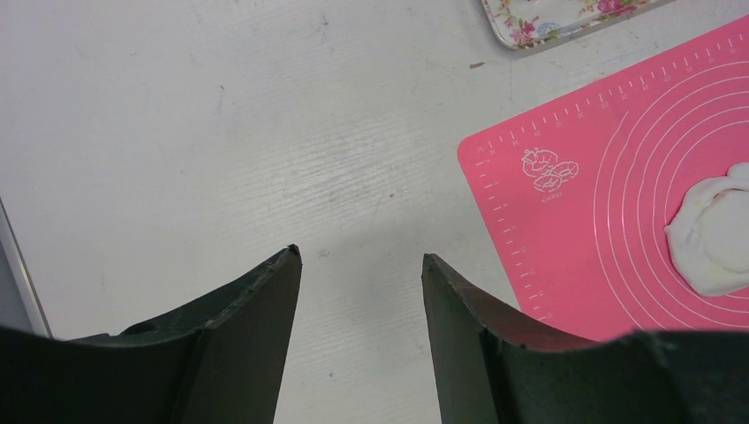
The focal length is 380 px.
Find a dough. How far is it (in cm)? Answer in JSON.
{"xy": [708, 229], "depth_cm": 30.3}
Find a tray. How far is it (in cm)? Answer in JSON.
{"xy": [532, 22], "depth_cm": 30.0}
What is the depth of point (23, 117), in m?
0.298
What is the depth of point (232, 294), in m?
0.097
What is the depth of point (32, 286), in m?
0.304
